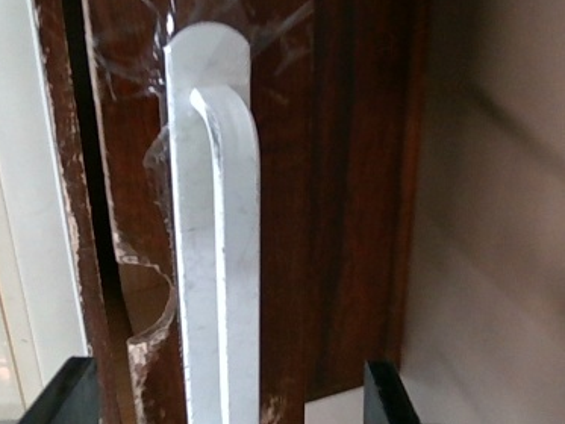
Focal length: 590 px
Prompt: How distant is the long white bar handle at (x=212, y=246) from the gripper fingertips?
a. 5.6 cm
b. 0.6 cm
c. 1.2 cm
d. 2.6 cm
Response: a. 5.6 cm

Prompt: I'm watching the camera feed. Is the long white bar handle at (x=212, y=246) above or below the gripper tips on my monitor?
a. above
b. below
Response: a. above

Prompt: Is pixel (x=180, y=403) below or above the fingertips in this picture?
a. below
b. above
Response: a. below

